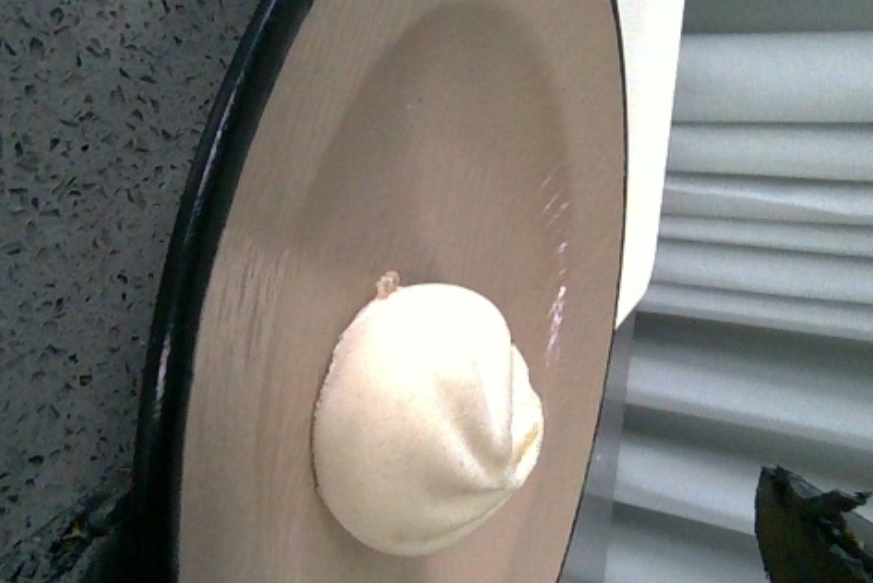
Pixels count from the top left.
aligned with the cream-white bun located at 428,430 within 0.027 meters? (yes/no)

yes

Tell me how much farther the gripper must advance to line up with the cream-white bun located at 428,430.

Estimated 3.2 centimeters.

